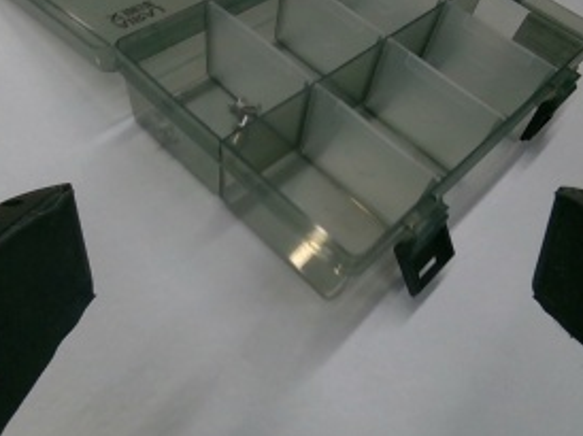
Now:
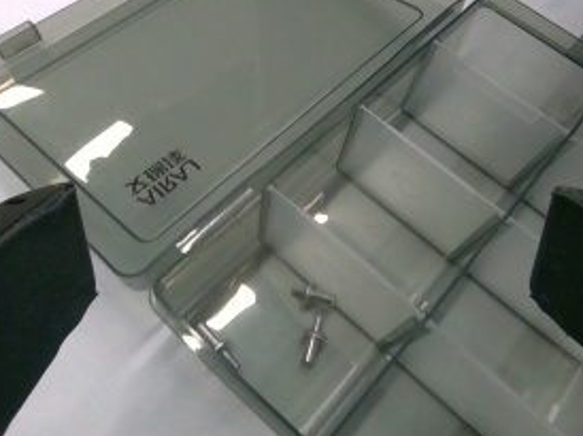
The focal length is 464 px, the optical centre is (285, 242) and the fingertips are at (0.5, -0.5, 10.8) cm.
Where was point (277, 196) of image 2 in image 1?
[215, 10]
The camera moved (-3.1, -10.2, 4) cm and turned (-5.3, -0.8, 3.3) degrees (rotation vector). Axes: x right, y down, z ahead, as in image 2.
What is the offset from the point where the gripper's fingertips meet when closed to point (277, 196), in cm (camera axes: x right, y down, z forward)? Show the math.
In image 1: (215, 10)
Lens distortion: small
With the camera's turn undone = (215, 10) rotated by (5.3, 0.8, -3.3) degrees = (203, -41)
Parallax in y = -41 - 196 = -237 px
Pixels from centre = -41 - 242 = -283 px
Depth = (focal length * move down - pixels from centre * move ahead) / parallax = (464 * (-10.2) - (-283) * 4) / (-237) = (-4732.8 - (-1132)) / (-237) = -3600.8 / (-237) = 15.2 cm
Right of the camera = (x - centre x) * depth / focal length = (277 - 285) * 15.2 / 464 = -0.3 cm
Down from the camera = (y - centre y) * depth / focal length = (196 - 242) * 15.2 / 464 = -1.5 cm
Offset = (right, down, depth) - fingertips = (-0.3, -1.5, 15.2) - (0.5, -0.5, 10.8) = (-0.8, -1.0, 4.4) cm
Is that point where the fingertips would close? no
